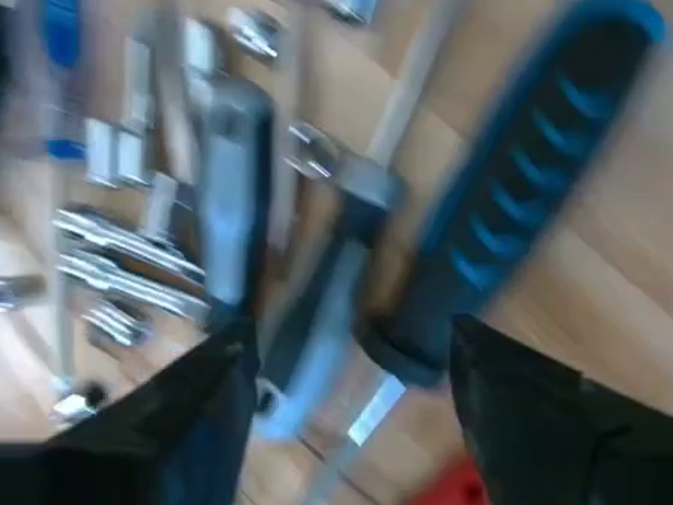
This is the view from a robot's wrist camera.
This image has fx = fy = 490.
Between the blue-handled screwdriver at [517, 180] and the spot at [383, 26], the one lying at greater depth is the spot at [383, 26].
